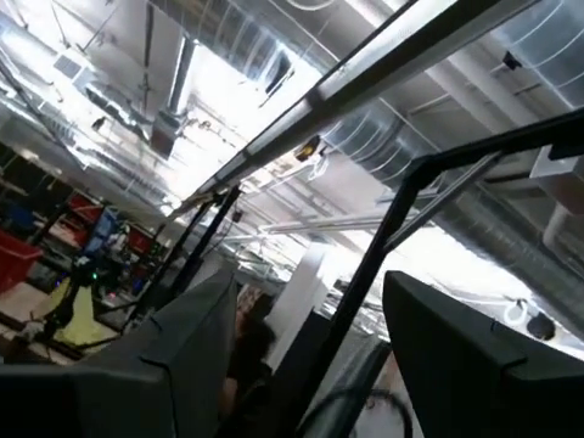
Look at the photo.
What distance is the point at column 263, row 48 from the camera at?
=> Depth: 7.5 feet.
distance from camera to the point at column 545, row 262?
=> Estimated at 9.2 feet.
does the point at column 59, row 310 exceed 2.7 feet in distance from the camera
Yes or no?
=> Yes.
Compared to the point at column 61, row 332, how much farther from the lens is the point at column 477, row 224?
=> About 3.3 feet.
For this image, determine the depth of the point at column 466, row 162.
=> That's 2.5 feet.
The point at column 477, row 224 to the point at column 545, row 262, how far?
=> About 1.9 feet.
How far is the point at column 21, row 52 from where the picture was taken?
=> Approximately 14.8 feet.
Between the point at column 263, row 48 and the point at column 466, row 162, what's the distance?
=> Approximately 6.0 feet.
